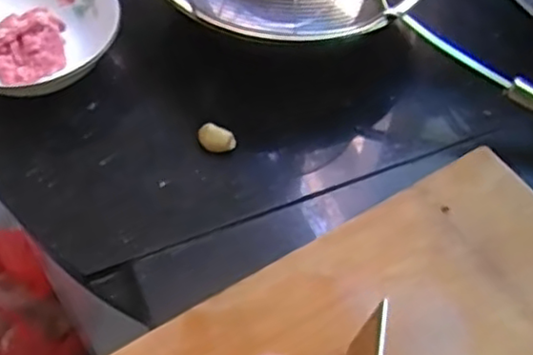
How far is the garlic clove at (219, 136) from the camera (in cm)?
60.4
